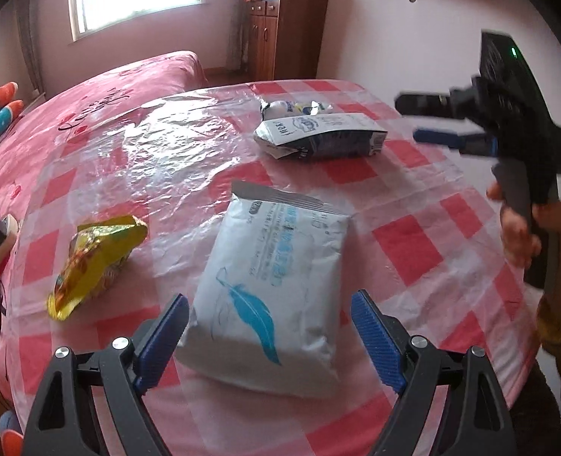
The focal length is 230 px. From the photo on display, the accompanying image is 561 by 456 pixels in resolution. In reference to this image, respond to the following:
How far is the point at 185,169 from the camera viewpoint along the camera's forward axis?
0.689 feet

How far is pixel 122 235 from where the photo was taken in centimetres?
13.1

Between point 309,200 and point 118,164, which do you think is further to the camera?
point 118,164

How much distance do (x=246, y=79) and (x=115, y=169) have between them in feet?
6.97

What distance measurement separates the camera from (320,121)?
22.9 centimetres

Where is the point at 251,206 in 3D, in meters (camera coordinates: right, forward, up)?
(-0.020, 0.164, 0.015)

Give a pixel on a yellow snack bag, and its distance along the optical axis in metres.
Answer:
[95,261], 0.112 metres

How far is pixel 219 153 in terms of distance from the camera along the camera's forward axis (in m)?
0.23

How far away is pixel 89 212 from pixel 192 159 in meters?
0.12

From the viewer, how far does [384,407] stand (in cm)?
10.2

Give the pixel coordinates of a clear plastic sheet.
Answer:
[174,145]

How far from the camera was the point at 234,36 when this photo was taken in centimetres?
167.7

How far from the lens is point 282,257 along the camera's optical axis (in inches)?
5.33

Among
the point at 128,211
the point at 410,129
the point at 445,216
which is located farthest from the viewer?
the point at 410,129

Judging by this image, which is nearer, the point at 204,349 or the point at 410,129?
the point at 204,349

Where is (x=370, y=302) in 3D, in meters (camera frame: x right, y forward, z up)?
(0.042, 0.098, -0.034)

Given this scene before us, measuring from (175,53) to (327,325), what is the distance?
63.56 inches

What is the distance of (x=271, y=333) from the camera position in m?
0.11

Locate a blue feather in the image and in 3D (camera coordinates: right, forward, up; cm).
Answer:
[255,315], at (-1.3, 11.3, -4.5)

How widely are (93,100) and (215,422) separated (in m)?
1.05

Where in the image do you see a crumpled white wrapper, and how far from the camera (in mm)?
(292,108), 257 mm

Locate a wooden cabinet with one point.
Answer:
(276, 35)

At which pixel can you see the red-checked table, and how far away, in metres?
(416, 243), 0.180 metres
